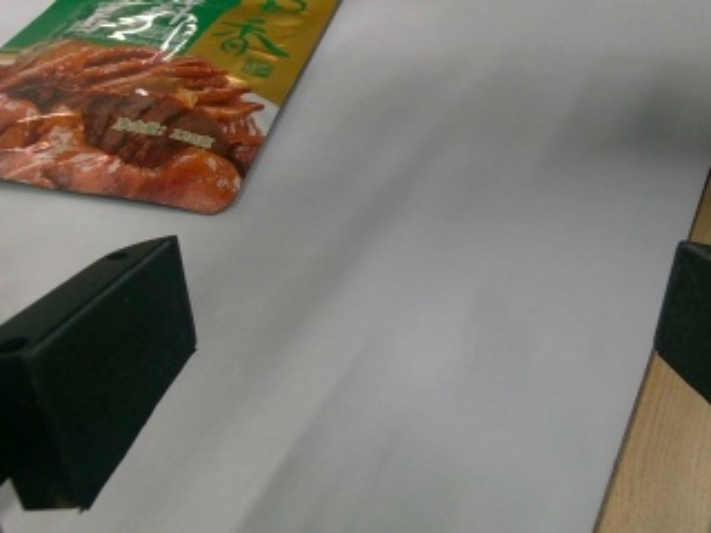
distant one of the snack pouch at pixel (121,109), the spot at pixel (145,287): The snack pouch at pixel (121,109).
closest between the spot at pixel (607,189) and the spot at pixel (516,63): The spot at pixel (607,189).
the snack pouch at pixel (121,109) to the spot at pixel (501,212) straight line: 173mm.
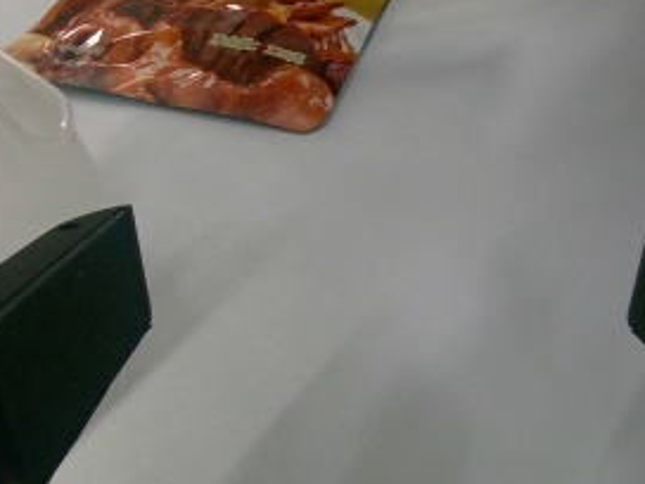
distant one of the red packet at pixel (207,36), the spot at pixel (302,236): The red packet at pixel (207,36).
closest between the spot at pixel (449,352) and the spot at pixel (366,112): The spot at pixel (449,352).
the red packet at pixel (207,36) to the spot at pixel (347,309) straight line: 144mm.
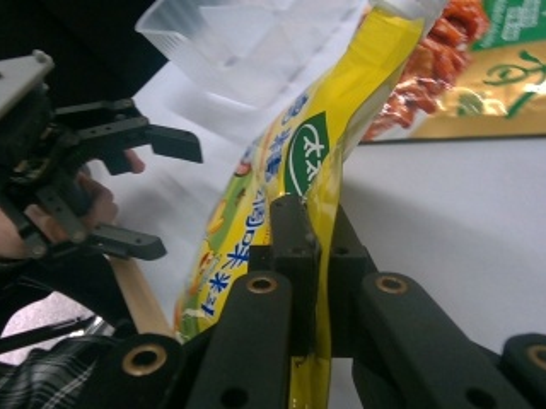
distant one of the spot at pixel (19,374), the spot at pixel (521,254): The spot at pixel (19,374).
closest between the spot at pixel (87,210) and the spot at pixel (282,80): The spot at pixel (87,210).
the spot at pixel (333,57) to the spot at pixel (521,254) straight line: 218mm.
